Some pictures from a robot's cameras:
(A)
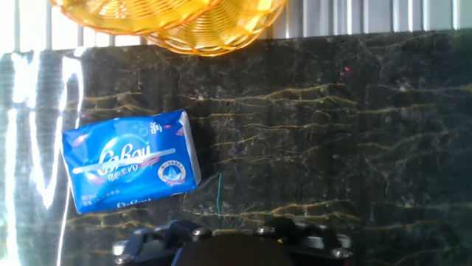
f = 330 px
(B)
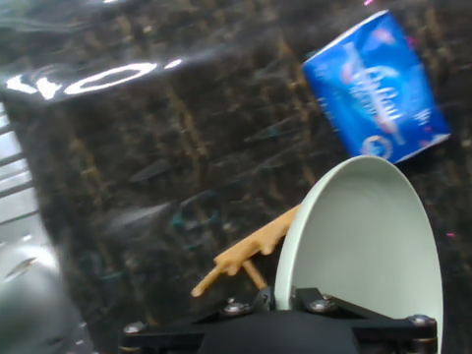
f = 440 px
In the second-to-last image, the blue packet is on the left.
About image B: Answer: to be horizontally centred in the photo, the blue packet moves left.
